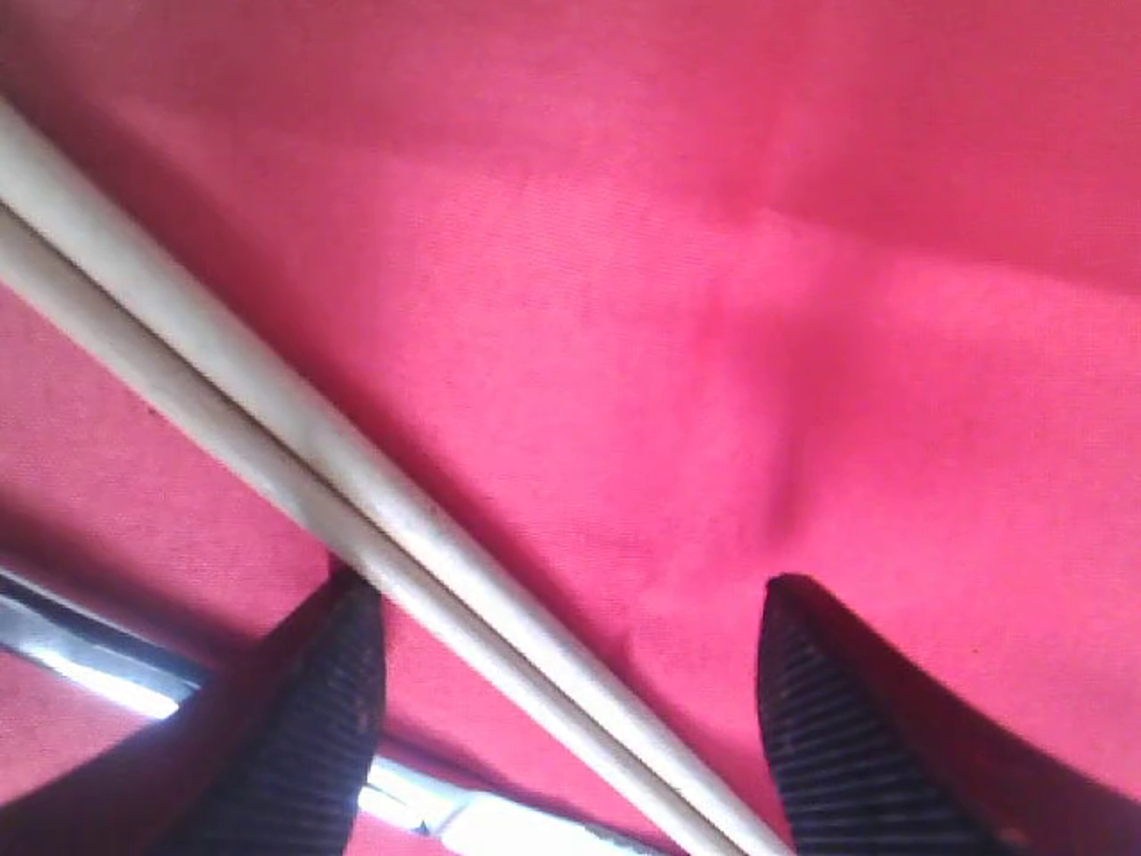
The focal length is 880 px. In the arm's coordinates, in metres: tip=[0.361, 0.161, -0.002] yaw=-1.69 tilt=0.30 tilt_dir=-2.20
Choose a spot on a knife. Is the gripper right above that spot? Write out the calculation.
Knife: at (81, 667)
Going straight down, the gripper lands at: (562, 600)
Error right in the image ≈ -0.062 m
Error up in the image ≈ 0.005 m (measured parallel to the ground, though from here the point appears below the landing spot)
Image right, in the arm's axes = (cos(yaw), sin(yaw)) = (cos(-1.69), sin(-1.69)) = (-0.119, -0.993)
Image up, in the arm's axes = (-sin(yaw), cos(yaw)) = (0.993, -0.119)
Move = error right × image right + error up × image up = -0.062 × (-0.119, -0.993) + 0.005 × (0.993, -0.119) = (0.012, 0.061) m
Goal = tip + move = (0.361, 0.161) + (0.012, 0.061) = (0.373, 0.222) m
Distance to move = √(0.012² + 0.061²) = 0.062 m
Lined up (within 0.02 m)? 0.062 ≥ 0.02, so no
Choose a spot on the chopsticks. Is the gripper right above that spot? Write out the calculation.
Chopsticks: at (270, 428)
Going straight down, the gripper lands at: (562, 600)
Error right in the image ≈ -0.036 m
Error up in the image ≈ 0.034 m
Image right, in the arm's axes = (cos(yaw), sin(yaw)) = (cos(-1.69), sin(-1.69)) = (-0.119, -0.993)
Image up, in the arm's axes = (-sin(yaw), cos(yaw)) = (0.993, -0.119)
Move = error right × image right + error up × image up = -0.036 × (-0.119, -0.993) + 0.034 × (0.993, -0.119) = (0.038, 0.032) m
Goal = tip + move = (0.361, 0.161) + (0.038, 0.032) = (0.399, 0.193) m
Distance to move = √(0.038² + 0.032²) = 0.050 m
Lined up (within 0.02 m)? 0.050 ≥ 0.02, so no
